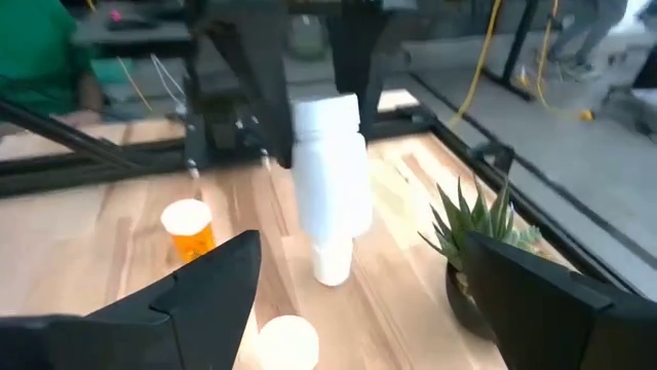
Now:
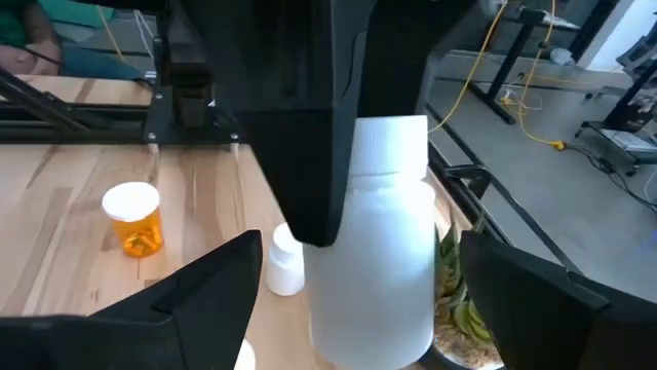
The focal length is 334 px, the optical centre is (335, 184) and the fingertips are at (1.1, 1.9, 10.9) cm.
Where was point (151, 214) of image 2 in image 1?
[205, 226]
